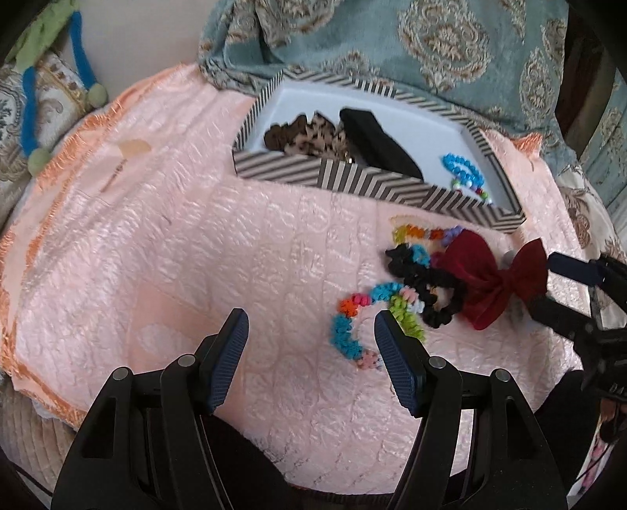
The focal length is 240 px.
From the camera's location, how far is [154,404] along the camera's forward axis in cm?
5.8

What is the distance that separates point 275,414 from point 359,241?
0.143m

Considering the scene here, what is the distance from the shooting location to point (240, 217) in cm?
18.9

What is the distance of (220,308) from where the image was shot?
151 mm

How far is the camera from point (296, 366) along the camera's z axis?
139 millimetres

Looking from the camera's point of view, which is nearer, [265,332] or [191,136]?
[265,332]

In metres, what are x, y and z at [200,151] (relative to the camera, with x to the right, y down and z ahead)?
(-0.116, -0.111, 0.219)

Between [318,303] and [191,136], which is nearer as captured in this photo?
[318,303]

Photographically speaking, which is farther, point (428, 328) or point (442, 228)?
point (442, 228)

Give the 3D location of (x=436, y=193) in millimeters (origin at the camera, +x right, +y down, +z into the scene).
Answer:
(117, -58, 197)

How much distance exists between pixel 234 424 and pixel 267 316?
0.253 feet

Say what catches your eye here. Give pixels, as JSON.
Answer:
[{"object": "multicolour coil bracelet", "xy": [349, 317]}, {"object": "blue patterned cushion", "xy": [431, 39]}]

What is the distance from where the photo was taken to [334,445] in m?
0.120

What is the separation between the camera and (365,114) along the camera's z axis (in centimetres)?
22.5

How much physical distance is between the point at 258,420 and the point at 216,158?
0.238m

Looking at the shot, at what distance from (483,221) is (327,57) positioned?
0.379 meters

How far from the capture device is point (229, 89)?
31.5cm

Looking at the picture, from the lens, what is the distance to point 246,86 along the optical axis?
311mm
